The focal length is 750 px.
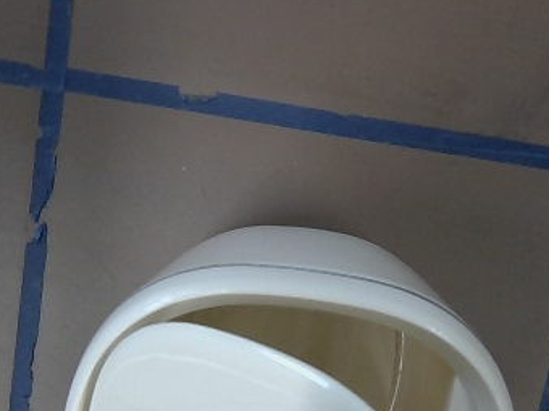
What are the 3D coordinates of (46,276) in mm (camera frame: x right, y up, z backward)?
(-104, -33, -340)

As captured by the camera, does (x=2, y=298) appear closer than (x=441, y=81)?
No

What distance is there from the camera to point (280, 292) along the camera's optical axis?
7.59 inches

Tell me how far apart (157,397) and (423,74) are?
19.5 cm

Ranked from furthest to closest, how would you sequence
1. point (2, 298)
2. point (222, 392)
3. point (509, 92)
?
1. point (2, 298)
2. point (509, 92)
3. point (222, 392)

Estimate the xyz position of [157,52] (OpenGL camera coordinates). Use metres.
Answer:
(-0.050, 0.065, -0.325)

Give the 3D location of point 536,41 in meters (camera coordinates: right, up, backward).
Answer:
(0.110, 0.069, -0.316)

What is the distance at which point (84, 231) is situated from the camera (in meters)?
0.336

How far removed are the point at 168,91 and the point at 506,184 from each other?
152 millimetres

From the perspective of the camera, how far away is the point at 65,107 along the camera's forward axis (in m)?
0.330

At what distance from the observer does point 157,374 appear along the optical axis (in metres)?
0.181

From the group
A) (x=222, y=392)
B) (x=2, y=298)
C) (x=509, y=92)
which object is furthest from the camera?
(x=2, y=298)

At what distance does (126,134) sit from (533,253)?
0.186 meters

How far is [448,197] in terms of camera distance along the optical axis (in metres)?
0.326

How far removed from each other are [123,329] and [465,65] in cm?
19.4

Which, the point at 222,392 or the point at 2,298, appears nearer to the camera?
the point at 222,392

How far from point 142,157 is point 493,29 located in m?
0.159

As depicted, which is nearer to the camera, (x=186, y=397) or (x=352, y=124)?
(x=186, y=397)

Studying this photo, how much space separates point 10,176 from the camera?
1.098 feet

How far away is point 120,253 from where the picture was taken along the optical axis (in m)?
0.337

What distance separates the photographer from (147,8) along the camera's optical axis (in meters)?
0.323

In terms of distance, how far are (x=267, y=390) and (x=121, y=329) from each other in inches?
1.99

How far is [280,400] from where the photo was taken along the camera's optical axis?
0.166m
